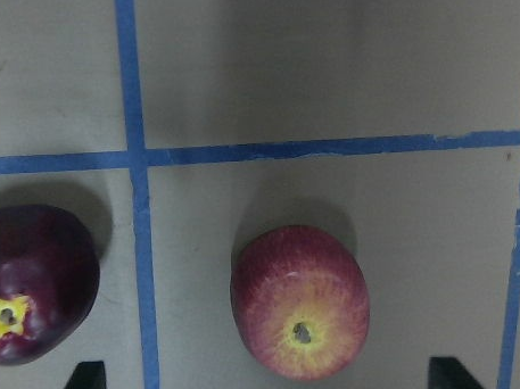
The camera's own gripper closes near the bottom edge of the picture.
> What direction, left or right, puts the gripper in line with the red apple @ x=299, y=296?
right
> Tell me the sideways distance I'd have to cover to line up with the maroon apple @ x=16, y=288. Report lengths in cm. No need to be exact. Just the number. Positive means right.
-10
